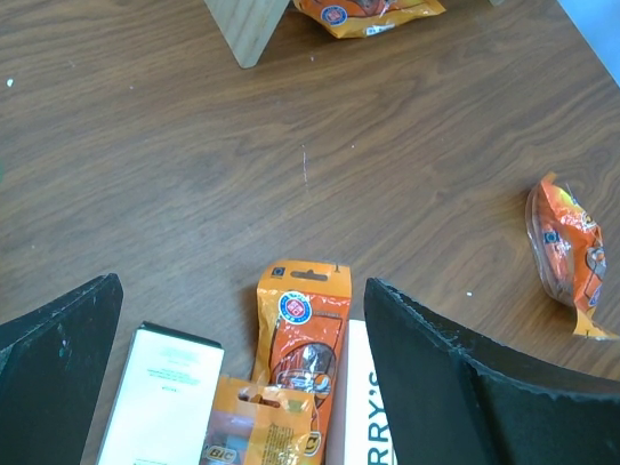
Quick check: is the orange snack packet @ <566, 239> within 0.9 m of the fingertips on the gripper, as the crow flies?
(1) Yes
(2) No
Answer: (1)
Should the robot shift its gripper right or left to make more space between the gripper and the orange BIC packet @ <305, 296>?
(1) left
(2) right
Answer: (1)
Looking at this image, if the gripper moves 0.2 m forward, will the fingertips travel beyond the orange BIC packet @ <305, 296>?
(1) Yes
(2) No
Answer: (1)
